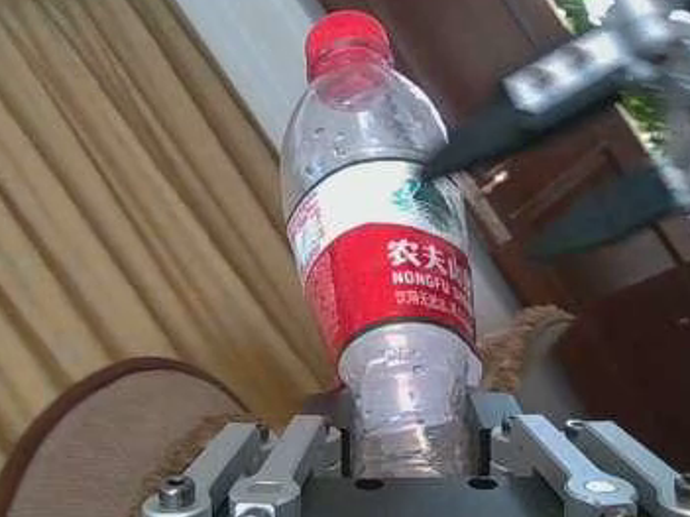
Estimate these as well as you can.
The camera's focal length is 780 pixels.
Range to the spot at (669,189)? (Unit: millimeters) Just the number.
241
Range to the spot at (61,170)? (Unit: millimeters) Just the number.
2536
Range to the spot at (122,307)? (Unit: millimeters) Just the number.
2453
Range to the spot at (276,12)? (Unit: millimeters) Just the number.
2288
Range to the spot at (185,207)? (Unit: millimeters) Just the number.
2687
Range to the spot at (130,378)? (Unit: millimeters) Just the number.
1793
